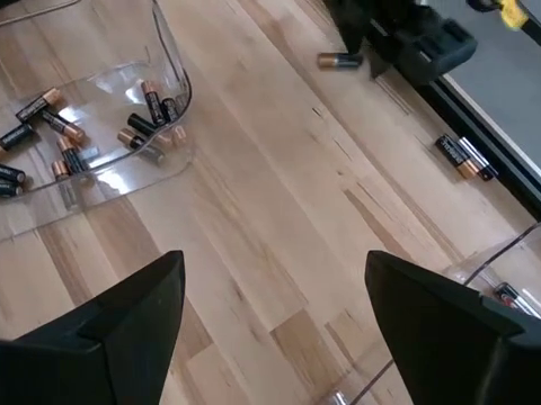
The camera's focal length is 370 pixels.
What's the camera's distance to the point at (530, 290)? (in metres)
0.348
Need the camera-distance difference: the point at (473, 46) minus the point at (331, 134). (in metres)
-0.072
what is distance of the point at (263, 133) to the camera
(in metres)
0.380
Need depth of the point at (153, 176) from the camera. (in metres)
0.357
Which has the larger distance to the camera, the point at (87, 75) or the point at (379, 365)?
point at (87, 75)
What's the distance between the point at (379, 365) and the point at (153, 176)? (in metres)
0.269
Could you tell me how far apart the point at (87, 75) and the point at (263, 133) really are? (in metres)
0.205
